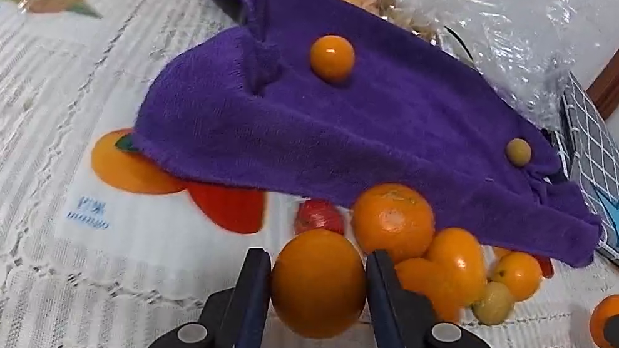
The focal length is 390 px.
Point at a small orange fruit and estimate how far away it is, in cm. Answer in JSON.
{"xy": [333, 60], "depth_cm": 26.2}
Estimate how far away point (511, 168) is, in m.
0.35
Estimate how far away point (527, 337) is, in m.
0.20
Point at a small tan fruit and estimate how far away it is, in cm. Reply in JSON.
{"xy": [519, 152], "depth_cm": 34.5}
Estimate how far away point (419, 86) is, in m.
0.36
